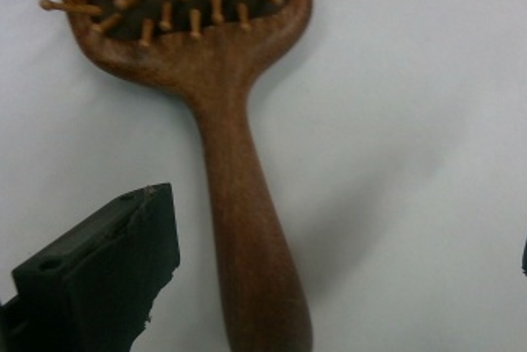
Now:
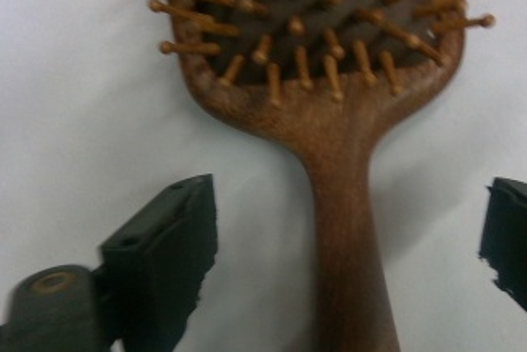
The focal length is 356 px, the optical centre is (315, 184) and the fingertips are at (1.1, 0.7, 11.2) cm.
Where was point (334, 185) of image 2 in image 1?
[213, 118]
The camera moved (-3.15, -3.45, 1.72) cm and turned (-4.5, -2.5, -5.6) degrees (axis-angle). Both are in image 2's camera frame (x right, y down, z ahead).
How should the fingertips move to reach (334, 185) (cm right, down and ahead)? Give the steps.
Match in image 1: (213, 118)
Lens distortion: small
With the camera's turn undone = (213, 118) rotated by (4.5, 2.5, 5.6) degrees = (236, 80)
Shift in y = 80 − 185 = -105 px
Pixels from centre = 80 − 184 = -104 px
Depth = (focal length × move down − pixels from centre × move ahead) ÷ shift = (356 × (-3.45) − (-104) × 1.72) ÷ (-105) = (-1228.2 − (-178.88)) ÷ (-105) = -1049.32 ÷ (-105) = 10.0 cm
Right of the camera = (x − centre x) × depth ÷ focal length = (334 − 315) × 10.0 ÷ 356 = 0.5 cm
Down from the camera = (y − centre y) × depth ÷ focal length = (185 − 184) × 10.0 ÷ 356 = 0.0 cm
From the fingertips = (right, down, depth) − fingertips = (0.5, 0.0, 10.0) − (1.1, 0.7, 11.2) = (-0.6, -0.7, -1.2) cm
If I closed now, would that point be between the fingertips? maybe
